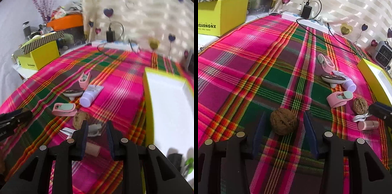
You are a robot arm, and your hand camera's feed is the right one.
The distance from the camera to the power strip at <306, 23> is 17in.
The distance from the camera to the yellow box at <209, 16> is 7in.
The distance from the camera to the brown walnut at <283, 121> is 4in.
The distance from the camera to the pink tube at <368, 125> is 5in.
